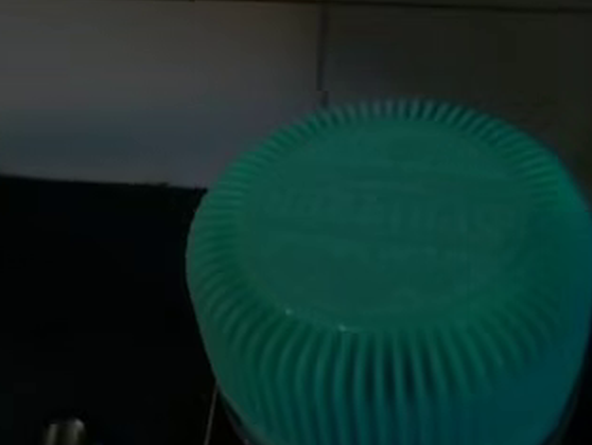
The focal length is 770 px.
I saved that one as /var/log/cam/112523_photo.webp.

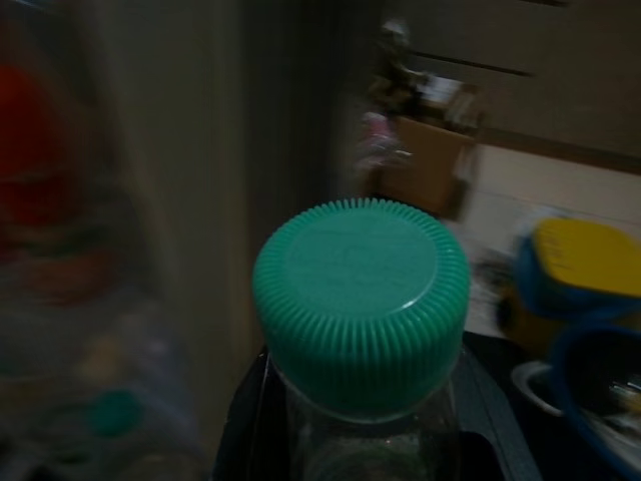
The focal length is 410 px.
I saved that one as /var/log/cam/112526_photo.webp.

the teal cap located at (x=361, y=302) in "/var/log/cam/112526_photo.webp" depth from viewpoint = 5.9 centimeters
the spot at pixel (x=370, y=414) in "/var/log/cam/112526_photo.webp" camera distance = 6.3 centimeters
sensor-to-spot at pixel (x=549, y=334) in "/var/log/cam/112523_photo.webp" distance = 6.2 centimeters
